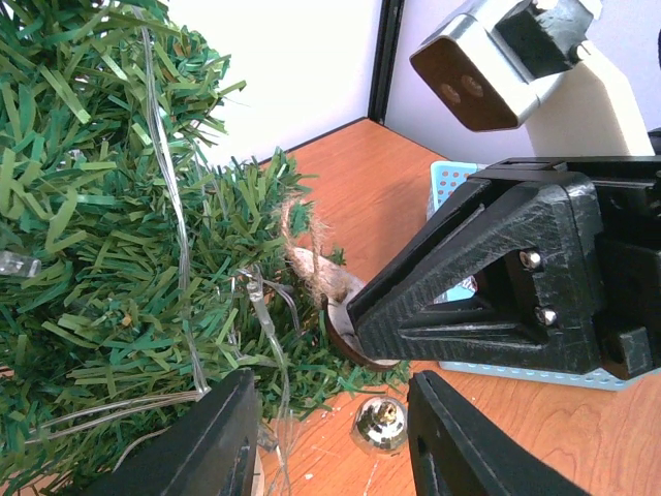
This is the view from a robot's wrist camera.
depth reading for the surface at column 433, row 242 (millimeters):
161
range to the surface at column 291, row 17 (millimeters):
613
range the surface at column 433, row 242 to the surface at column 257, row 311 (millimeters):
74
direct distance the surface at column 559, row 298–the surface at column 498, row 106 (millimeters):
66
distance from camera to the surface at column 598, row 49 (millimeters):
556
camera range to the surface at column 559, row 298 (millimeters):
128
more remote of the surface at column 498, row 106 and the surface at column 646, row 198:
surface at column 498, row 106
